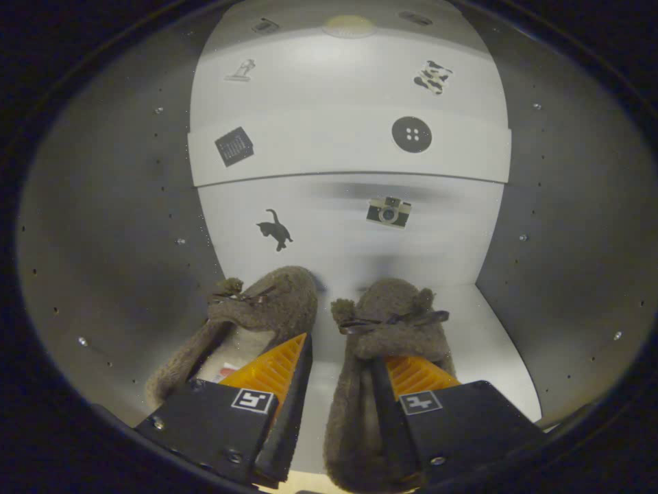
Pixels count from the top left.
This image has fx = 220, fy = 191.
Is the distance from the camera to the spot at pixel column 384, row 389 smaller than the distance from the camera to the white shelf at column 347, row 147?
Yes
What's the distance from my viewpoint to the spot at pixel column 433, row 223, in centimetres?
About 21.5 cm
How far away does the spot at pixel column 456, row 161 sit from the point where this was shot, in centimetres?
About 17.7 cm
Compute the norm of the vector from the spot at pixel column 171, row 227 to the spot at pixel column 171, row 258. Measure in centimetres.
About 3.5 cm
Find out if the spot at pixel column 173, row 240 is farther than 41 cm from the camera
No
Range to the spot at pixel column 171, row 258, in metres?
About 0.179 m
